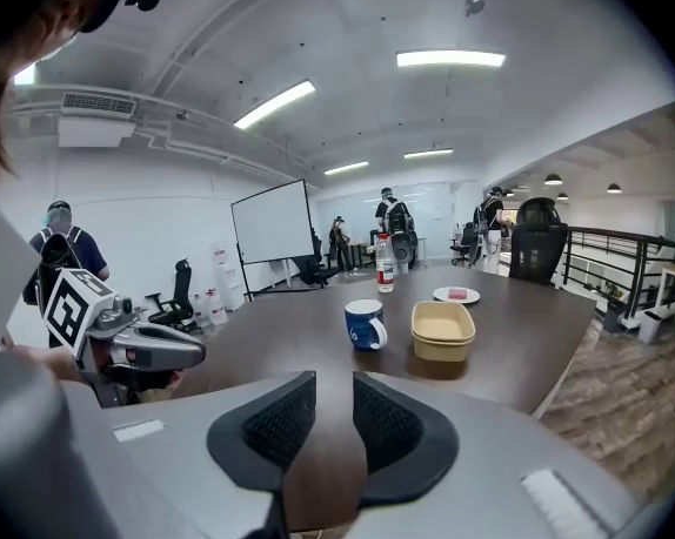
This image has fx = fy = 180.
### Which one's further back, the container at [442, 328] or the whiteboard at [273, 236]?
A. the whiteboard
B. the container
A. the whiteboard

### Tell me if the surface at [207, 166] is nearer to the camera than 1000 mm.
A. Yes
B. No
B. No

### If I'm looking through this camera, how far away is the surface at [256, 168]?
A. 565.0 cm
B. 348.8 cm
B. 348.8 cm

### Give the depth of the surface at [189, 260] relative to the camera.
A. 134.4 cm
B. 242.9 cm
B. 242.9 cm

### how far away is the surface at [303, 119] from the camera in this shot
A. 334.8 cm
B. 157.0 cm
A. 334.8 cm

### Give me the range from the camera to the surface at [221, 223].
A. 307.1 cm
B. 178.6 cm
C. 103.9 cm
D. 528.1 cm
A. 307.1 cm

